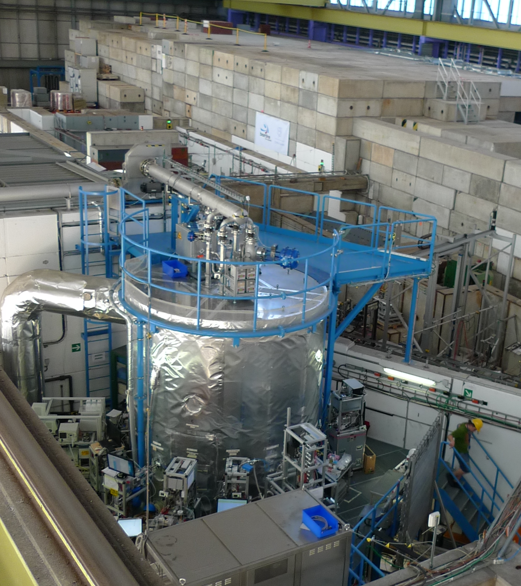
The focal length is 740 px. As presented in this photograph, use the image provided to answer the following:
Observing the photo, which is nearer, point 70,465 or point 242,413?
point 70,465

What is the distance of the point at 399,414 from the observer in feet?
45.0

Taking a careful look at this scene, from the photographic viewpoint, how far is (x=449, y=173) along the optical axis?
20906 millimetres

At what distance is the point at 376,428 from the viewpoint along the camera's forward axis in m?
14.1

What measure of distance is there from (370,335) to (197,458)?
8.28 m

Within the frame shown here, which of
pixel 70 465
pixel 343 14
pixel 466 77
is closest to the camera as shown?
pixel 70 465

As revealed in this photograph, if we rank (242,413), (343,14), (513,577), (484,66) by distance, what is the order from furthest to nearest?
(343,14), (484,66), (242,413), (513,577)

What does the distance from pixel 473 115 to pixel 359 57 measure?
430 inches

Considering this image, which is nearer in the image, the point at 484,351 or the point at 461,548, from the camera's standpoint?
the point at 461,548

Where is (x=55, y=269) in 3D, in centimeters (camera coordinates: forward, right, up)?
(1359, -378, 44)

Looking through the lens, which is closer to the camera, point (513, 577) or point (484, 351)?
point (513, 577)

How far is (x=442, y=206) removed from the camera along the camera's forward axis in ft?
70.1

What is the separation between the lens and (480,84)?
25.6 meters

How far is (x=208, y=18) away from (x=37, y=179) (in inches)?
1625

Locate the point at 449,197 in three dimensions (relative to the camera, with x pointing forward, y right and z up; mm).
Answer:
(21047, 5407, 2739)

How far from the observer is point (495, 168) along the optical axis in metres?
19.4

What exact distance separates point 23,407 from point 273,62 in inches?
1010

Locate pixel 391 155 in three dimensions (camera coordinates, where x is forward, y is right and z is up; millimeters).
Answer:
(23047, 4119, 4322)

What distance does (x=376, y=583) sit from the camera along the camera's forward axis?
22.4ft

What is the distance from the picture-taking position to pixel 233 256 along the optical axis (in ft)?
36.7

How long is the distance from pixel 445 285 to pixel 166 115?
20.3m

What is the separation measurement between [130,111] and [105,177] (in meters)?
17.3

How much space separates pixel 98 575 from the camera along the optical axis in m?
3.18
